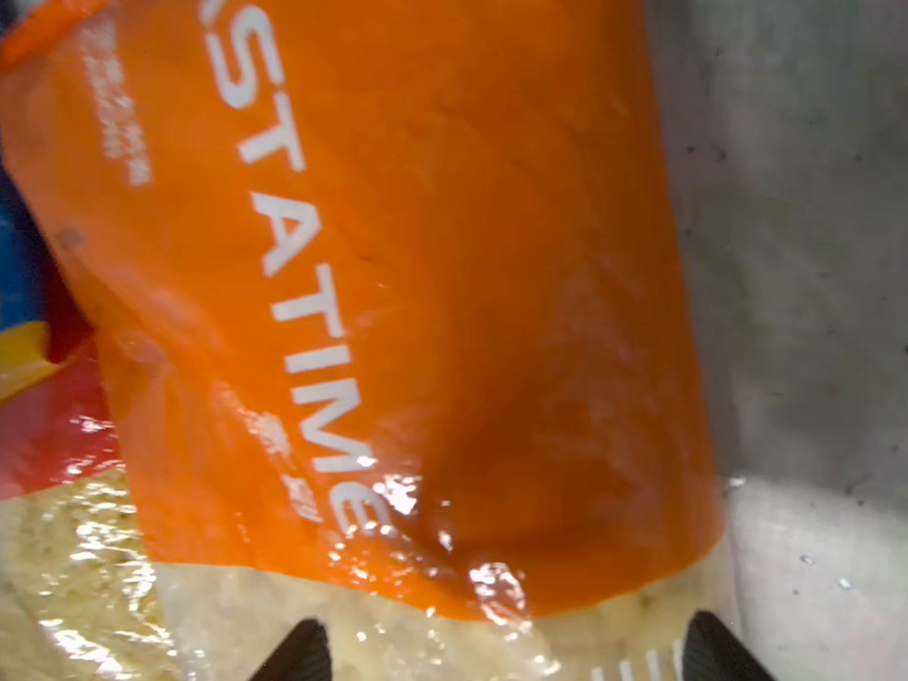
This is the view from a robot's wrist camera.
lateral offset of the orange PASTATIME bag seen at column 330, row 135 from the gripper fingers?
29 millimeters to the left

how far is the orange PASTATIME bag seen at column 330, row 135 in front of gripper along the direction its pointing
about 39 millimeters

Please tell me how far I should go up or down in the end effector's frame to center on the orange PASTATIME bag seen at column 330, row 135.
74 millimeters up

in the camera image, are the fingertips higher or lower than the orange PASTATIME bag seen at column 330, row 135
lower

